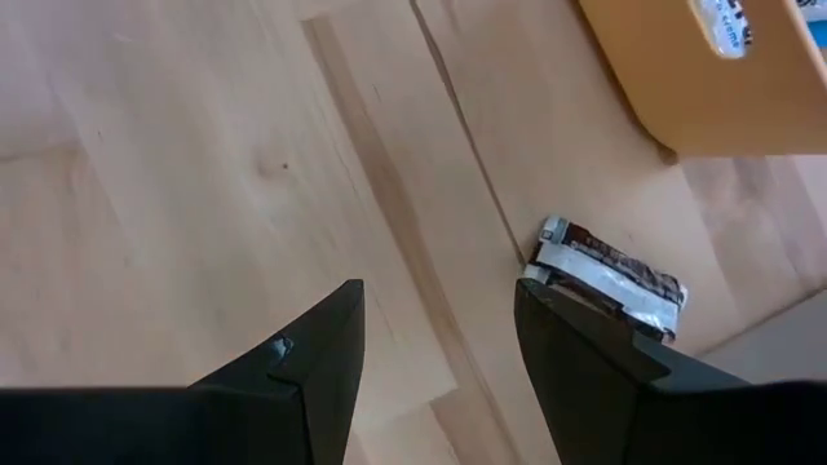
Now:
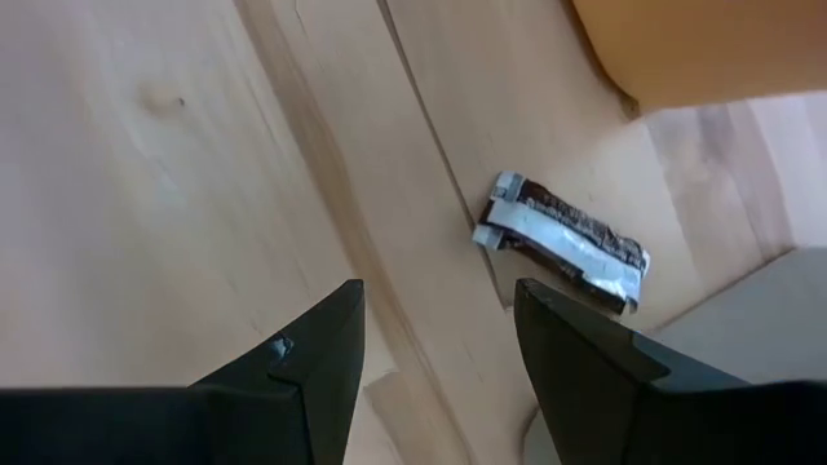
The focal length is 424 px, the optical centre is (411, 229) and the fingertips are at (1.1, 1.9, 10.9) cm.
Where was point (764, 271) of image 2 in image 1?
[804, 304]
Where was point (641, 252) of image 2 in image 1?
[679, 287]
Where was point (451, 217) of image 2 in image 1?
[505, 257]
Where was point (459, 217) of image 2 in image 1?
[512, 257]
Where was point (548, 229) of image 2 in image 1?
[590, 268]
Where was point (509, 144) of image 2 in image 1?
[555, 191]
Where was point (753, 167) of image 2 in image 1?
[792, 206]
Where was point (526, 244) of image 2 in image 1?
[571, 281]
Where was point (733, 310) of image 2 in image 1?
[770, 342]
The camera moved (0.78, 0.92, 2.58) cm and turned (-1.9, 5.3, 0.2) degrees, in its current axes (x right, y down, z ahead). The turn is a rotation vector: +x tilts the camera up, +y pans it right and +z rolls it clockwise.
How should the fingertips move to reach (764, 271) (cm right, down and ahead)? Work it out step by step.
Same point in image 1: (804, 304)
Lens distortion: small
Without the rotation = (804, 304) rotated by (1.9, -5.3, -0.2) degrees = (735, 283)
Disparity in x = 735 − 764 = -29 px
Pixels from centre = 735 − 411 = 324 px
Depth = (focal length × move right − pixels from centre × move ahead) ÷ disparity = (424 × 0.78 − 324 × 2.58) ÷ (-29) = (330.72 − 835.92) ÷ (-29) = -505.2 ÷ (-29) = 17.4 cm
Right of the camera ≈ 14.7 cm
Down from the camera ≈ 1.8 cm
From the fingertips = (right, down, depth) − fingertips = (14.7, 1.8, 17.4) − (1.1, 1.9, 10.9) = (13.6, -0.1, 6.5) cm
Between the fingers? no
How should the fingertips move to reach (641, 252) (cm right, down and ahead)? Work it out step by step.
Same point in image 1: (679, 287)
Lens distortion: small
Without the rotation = (679, 287) rotated by (1.9, -5.3, -0.2) degrees = (626, 269)
Disparity in y = 269 − 252 = 17 px
Pixels from centre = 269 − 229 = 40 px
Depth = (focal length × move down − pixels from centre × move ahead) ÷ disparity = (424 × 0.92 − 40 × 2.58) ÷ 17 = (390.08 − 103.2) ÷ 17 = 286.88 ÷ 17 = 16.9 cm
Right of the camera = (x − centre x) × depth ÷ focal length = (641 − 411) × 16.9 ÷ 424 = 9.2 cm
Down from the camera = (y − centre y) × depth ÷ focal length = (252 − 229) × 16.9 ÷ 424 = 0.9 cm
From the fingertips = (right, down, depth) − fingertips = (9.2, 0.9, 16.9) − (1.1, 1.9, 10.9) = (8.1, -1.0, 6.0) cm
Between the fingers? no
